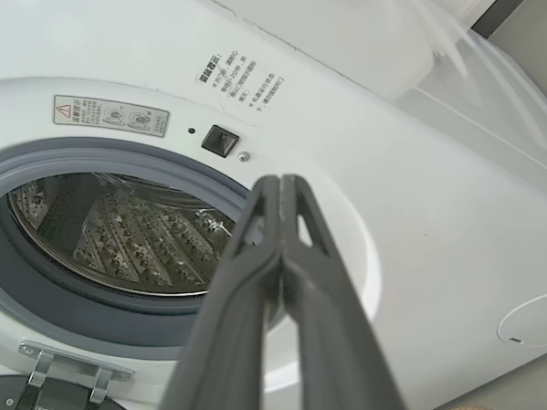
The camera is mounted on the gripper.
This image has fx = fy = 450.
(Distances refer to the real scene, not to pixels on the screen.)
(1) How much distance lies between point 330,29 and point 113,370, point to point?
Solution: 50.3 cm
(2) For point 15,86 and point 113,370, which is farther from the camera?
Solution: point 113,370
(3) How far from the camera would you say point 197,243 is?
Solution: 84.9 cm
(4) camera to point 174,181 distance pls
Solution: 36.1 cm
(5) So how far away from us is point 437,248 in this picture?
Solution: 39.0 cm
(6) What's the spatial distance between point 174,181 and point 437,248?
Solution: 22.9 cm
